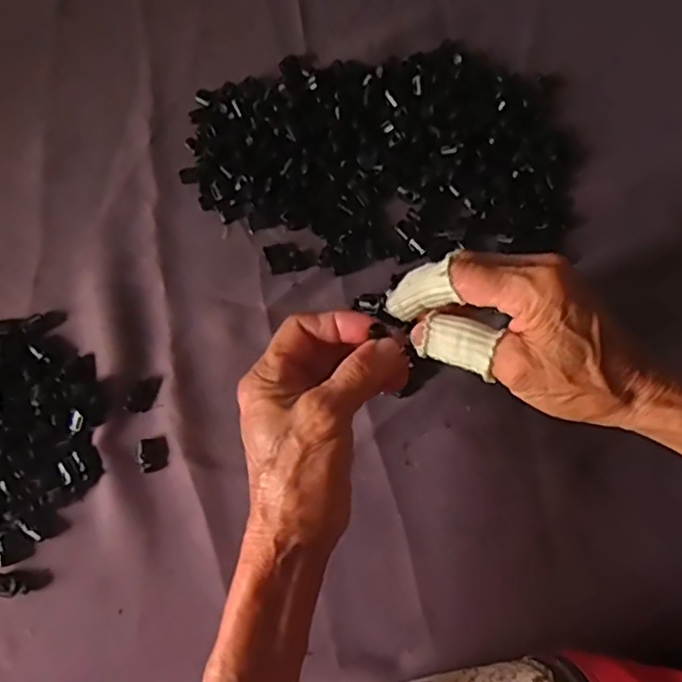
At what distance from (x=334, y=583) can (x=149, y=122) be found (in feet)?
1.138

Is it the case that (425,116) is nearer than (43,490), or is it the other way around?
(43,490)

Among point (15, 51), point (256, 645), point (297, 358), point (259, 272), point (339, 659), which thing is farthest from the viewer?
point (15, 51)

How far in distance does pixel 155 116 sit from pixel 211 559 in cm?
31.5

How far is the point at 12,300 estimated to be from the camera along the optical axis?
0.430 m

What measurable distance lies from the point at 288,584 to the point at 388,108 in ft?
1.088

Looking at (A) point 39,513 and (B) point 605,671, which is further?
(A) point 39,513

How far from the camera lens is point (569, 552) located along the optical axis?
0.392 metres

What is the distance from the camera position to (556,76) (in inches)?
19.03

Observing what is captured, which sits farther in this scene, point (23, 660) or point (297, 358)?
point (23, 660)

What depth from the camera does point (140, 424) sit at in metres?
0.405

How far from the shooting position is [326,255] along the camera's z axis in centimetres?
43.8

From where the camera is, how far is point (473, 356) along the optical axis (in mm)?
299

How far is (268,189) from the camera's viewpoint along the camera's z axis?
445 mm

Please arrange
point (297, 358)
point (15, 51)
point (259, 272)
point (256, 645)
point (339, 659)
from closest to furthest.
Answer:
point (256, 645)
point (297, 358)
point (339, 659)
point (259, 272)
point (15, 51)

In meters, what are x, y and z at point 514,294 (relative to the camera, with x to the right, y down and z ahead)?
(0.077, -0.021, 0.282)

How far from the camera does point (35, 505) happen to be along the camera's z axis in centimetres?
38.9

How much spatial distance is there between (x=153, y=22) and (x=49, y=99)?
10.0cm

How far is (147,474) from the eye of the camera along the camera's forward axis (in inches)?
15.56

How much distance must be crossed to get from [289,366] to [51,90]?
1.056 feet

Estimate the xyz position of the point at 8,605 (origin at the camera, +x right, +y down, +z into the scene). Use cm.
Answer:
(-19.5, 15.6, 37.4)

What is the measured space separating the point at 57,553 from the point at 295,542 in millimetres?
185

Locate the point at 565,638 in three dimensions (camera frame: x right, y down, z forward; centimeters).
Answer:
(13.5, 17.8, 38.2)
